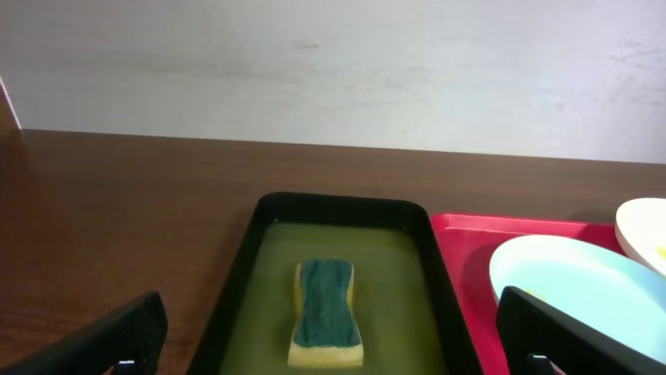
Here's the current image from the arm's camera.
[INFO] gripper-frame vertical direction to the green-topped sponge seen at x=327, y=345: down
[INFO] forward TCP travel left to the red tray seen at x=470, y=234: 27 centimetres
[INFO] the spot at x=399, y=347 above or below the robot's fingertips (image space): below
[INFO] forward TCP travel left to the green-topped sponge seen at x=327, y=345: 10 centimetres
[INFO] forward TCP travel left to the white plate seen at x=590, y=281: 20 centimetres
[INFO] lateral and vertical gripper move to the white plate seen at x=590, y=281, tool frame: right: 27 centimetres and down: 17 centimetres
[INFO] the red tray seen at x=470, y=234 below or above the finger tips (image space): above
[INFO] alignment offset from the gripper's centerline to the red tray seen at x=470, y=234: right: 17 centimetres and down: 16 centimetres
